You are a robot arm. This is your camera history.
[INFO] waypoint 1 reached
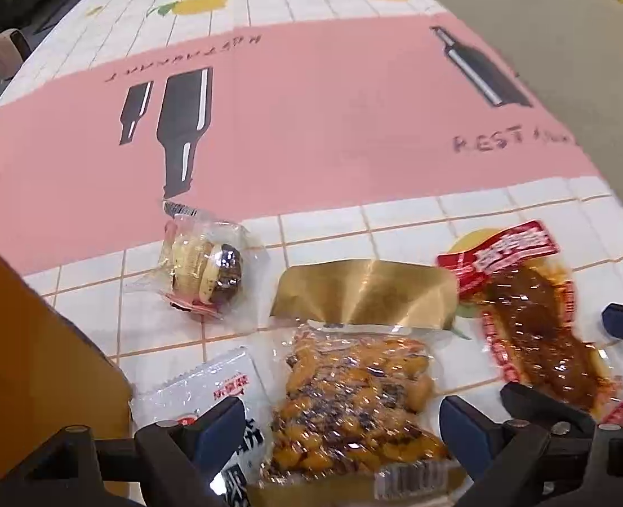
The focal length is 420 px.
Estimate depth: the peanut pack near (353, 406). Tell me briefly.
15.3 cm.
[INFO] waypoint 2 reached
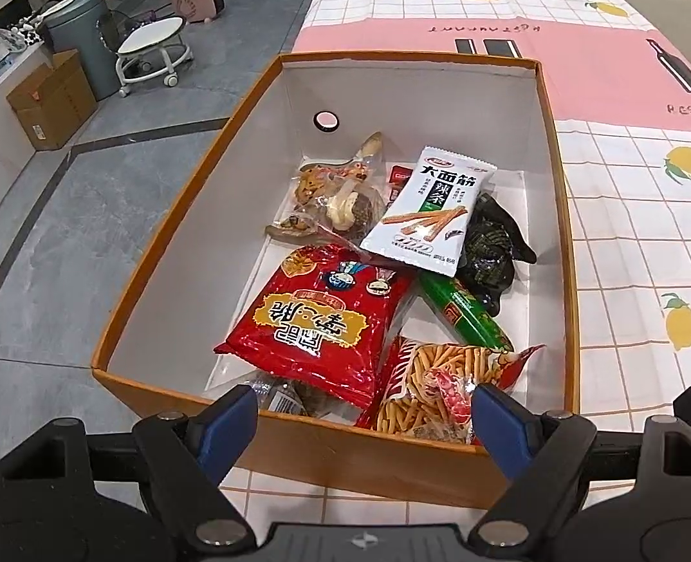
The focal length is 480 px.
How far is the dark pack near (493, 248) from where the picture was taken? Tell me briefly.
About 31.2 cm.
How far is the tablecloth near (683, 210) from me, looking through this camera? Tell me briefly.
Approximately 35.0 cm.
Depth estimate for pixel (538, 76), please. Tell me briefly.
Approximately 30.3 cm.
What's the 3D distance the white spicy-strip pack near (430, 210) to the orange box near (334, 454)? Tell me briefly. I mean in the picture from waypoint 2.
roughly 18.6 cm
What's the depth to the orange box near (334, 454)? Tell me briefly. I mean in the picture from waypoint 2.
It's about 20.1 cm away.
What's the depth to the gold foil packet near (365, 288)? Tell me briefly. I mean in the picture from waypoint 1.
I'd estimate 18.4 cm.
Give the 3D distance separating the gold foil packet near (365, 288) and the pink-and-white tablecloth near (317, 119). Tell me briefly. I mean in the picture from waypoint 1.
The distance is about 15.9 cm.
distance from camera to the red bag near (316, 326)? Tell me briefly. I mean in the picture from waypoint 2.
It's 26.2 cm away.
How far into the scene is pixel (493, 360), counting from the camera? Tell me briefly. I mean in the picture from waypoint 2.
Its depth is about 24.2 cm.
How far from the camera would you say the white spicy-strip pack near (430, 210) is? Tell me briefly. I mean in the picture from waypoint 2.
That's 32.4 cm.
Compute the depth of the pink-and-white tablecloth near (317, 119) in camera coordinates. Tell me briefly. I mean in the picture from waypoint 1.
Depth: 29.5 cm.
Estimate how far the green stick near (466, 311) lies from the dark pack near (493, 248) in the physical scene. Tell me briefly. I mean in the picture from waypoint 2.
~5.0 cm
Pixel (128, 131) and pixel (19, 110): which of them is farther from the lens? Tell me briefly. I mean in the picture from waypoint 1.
Pixel (19, 110) lies farther out.
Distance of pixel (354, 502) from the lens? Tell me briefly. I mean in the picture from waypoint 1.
The camera is 13.7 cm from pixel (354, 502).
